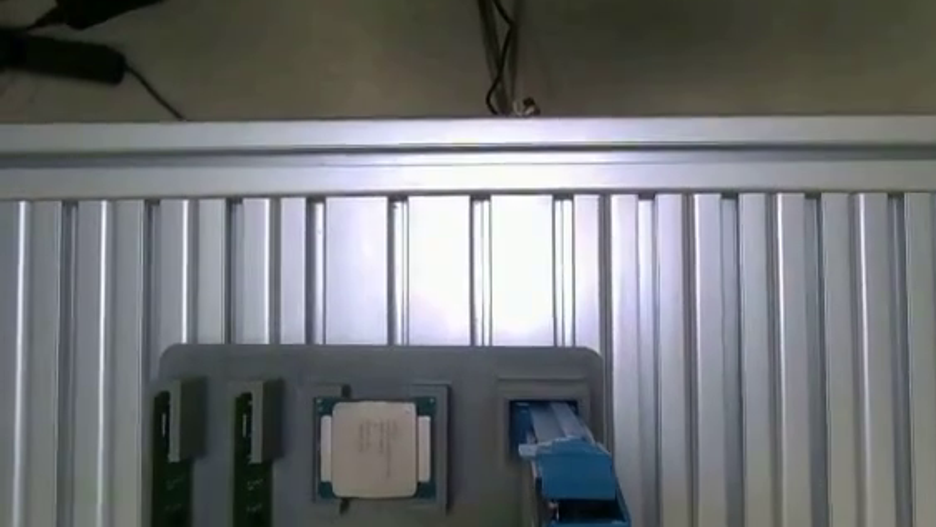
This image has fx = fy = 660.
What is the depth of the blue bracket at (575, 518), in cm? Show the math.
True span ≈ 2.1 cm
Endpoints: (540, 523), (627, 511)
Span in pixels = √((627 − 540)² + (523 − 511)²) = 88 px
Distance = focal length × true span / span in pixels = 660 × 2.1 / 88 = 15.8 cm
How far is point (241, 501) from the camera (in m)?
0.272
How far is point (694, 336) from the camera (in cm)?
30.9
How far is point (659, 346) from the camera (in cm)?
30.8
